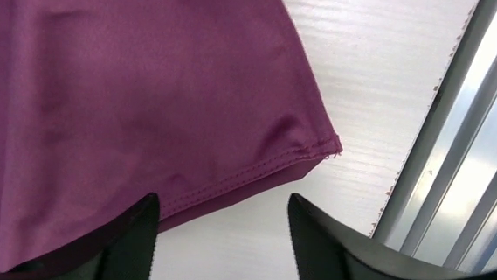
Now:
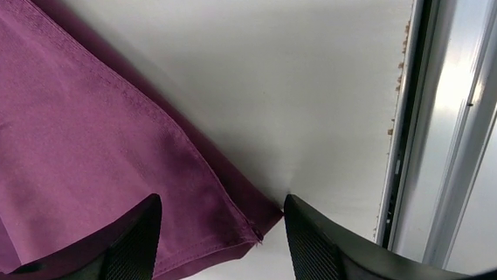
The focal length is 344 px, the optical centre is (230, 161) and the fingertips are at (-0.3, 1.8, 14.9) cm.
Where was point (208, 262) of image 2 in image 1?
[261, 186]
